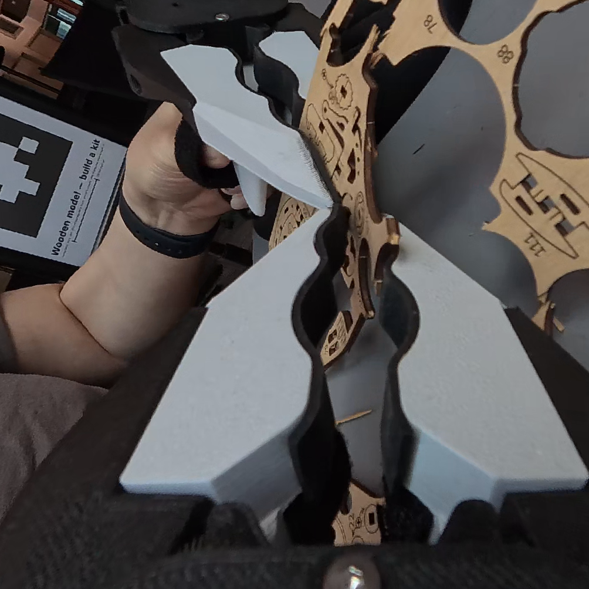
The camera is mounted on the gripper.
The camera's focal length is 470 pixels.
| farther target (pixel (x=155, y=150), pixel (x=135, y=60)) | Pixel (x=155, y=150). |
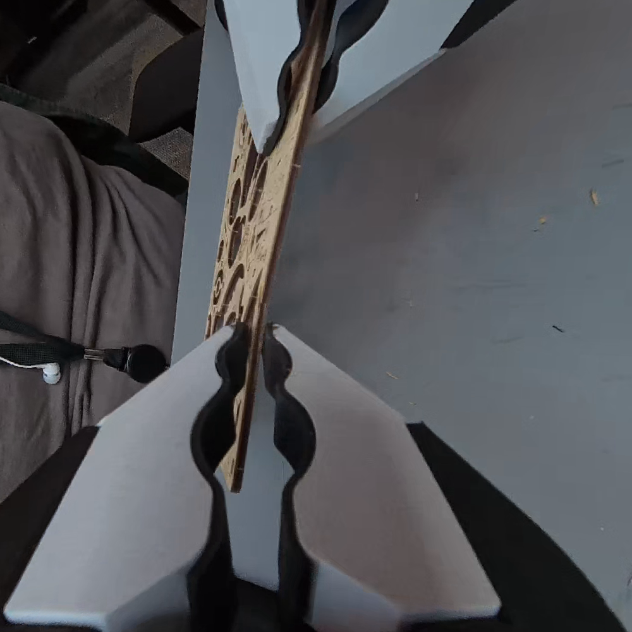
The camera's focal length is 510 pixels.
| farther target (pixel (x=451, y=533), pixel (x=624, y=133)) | Pixel (x=624, y=133). |
